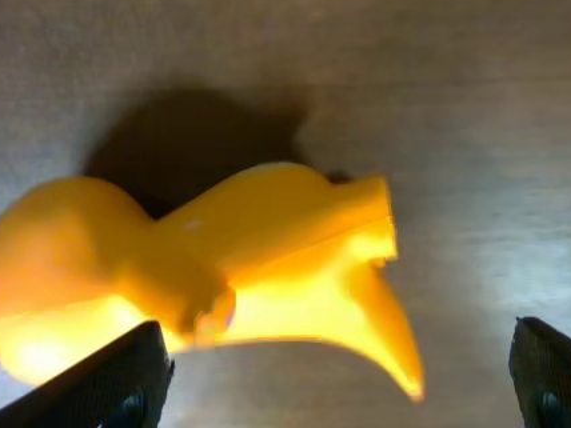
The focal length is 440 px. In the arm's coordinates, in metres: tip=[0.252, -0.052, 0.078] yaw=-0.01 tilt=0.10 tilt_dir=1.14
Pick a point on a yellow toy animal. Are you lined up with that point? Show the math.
Yellow toy animal: pixel (252, 268)
Where the gripper would land: (337, 262)
Error right in the image ≈ -0.024 m
Error up in the image ≈ 0.000 m
Image right, in the arm's axes = (cos(yaw), sin(yaw)) = (cos(-0.01), sin(-0.01)) = (1.000, -0.010)
Image up, in the arm's axes = (-sin(yaw), cos(yaw)) = (0.010, 1.000)
Move = error right × image right + error up × image up = -0.024 × (1.000, -0.010) + 0.000 × (0.010, 1.000) = (-0.024, 0.000) m
New position = tip + move = (0.252, -0.052) + (-0.024, 0.000) = (0.228, -0.052) m
Length of the move = √((-0.024)² + 0.000²) = 0.024 m
Lined up (within 0.02 m)? 0.024 ≥ 0.02, so no
